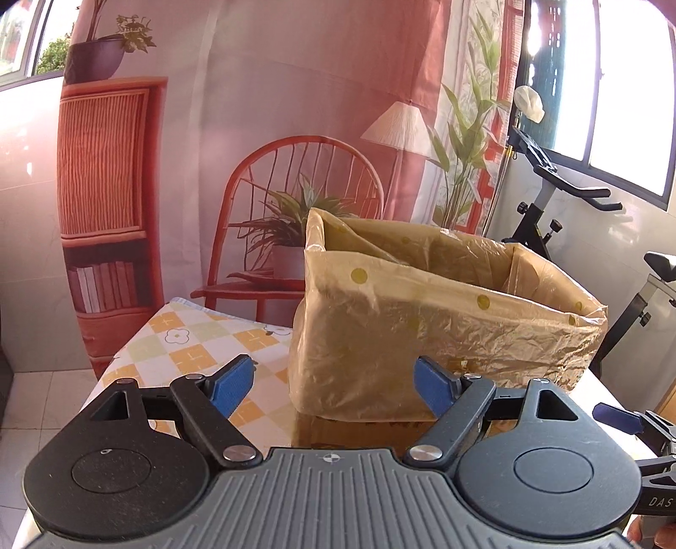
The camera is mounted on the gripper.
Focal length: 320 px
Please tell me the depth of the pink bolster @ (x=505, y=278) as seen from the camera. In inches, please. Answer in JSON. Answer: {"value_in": null}
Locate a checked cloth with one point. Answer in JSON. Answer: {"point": [190, 346]}
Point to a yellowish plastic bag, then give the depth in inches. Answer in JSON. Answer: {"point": [431, 334], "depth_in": 8.4}
